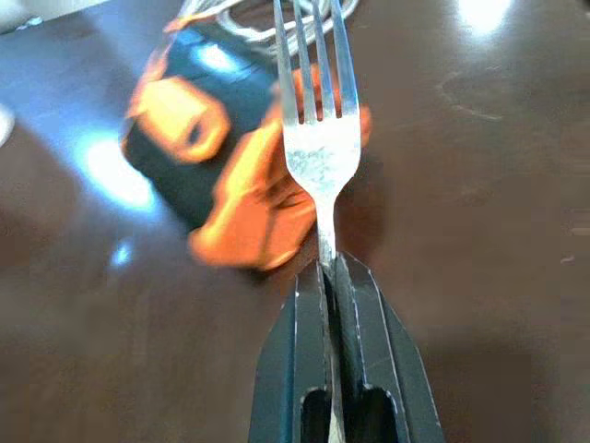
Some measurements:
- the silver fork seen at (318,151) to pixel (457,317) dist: 3.8 in
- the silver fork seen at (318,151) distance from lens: 4.6 in
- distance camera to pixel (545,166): 7.0 in
